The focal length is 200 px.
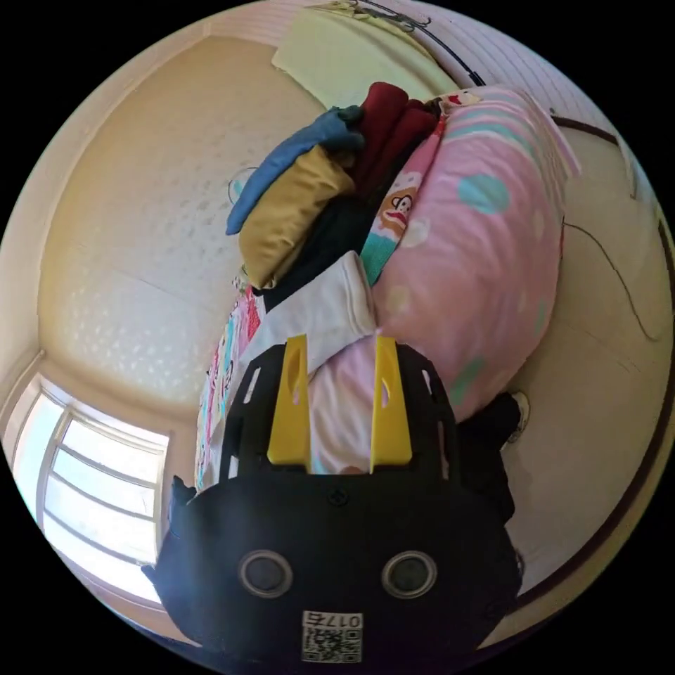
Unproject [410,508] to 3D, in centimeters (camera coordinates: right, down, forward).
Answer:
(1.9, 4.4, 4.1)

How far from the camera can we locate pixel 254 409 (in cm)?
7.3

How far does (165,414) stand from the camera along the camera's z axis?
161.7cm

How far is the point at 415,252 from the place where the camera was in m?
0.18

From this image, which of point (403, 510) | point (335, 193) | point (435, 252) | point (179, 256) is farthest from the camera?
point (179, 256)

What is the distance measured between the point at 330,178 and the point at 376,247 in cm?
12.4

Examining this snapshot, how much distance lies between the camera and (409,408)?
0.07 meters

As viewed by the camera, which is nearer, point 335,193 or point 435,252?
point 435,252

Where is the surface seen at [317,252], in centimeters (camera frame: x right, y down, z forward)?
(-3.0, -12.9, 26.0)

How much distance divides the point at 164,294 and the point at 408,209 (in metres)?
1.92

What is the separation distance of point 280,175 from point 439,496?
1.249 feet

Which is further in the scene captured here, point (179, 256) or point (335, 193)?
point (179, 256)

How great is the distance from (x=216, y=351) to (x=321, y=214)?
6.091ft

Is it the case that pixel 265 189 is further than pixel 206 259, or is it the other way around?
pixel 206 259

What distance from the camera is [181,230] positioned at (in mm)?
1120

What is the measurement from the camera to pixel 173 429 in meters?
1.56

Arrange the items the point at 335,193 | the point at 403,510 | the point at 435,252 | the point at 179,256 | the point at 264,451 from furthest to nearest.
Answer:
the point at 179,256, the point at 335,193, the point at 435,252, the point at 264,451, the point at 403,510

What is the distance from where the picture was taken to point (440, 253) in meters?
0.16

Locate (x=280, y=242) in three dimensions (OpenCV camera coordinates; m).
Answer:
(-0.086, -0.150, 0.262)

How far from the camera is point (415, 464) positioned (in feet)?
0.19

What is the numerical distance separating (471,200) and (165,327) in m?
2.10

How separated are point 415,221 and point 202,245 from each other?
1720 millimetres

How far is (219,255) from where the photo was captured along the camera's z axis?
53.09 inches
